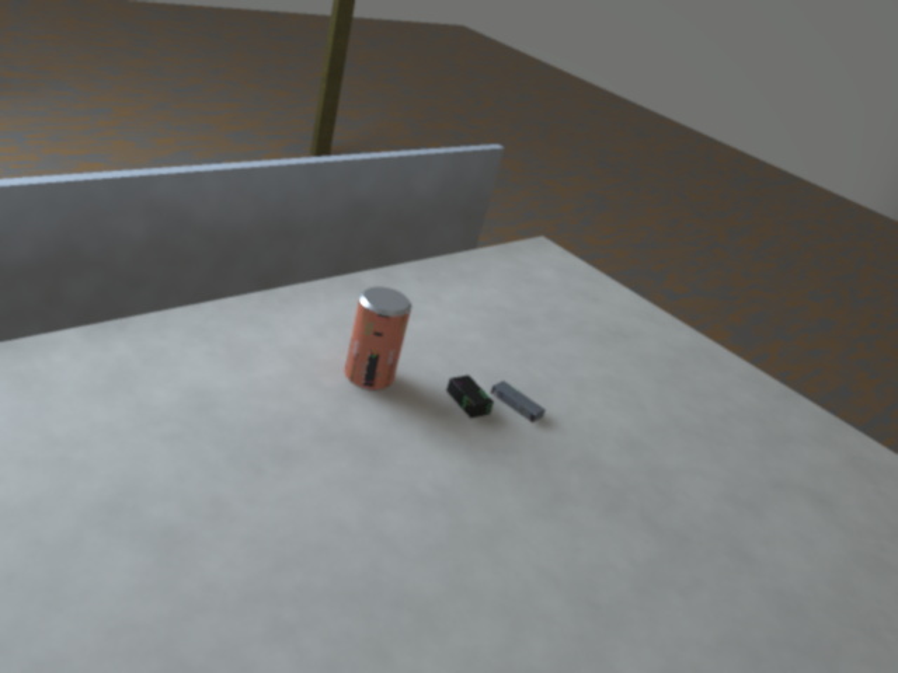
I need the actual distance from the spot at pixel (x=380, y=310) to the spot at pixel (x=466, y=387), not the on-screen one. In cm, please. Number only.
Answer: 16.5
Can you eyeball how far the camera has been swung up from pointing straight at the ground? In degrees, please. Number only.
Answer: 60
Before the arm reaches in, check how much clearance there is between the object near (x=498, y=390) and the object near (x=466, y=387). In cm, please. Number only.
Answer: 2.9
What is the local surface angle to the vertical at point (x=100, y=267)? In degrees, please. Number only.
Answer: 0
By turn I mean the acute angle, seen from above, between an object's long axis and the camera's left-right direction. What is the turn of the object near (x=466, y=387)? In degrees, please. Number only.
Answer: 58
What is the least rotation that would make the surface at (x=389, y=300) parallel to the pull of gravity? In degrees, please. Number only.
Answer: 90
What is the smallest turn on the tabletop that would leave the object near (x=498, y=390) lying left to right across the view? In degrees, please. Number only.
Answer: 42
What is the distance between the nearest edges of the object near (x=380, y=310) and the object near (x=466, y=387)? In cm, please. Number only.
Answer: 7.2
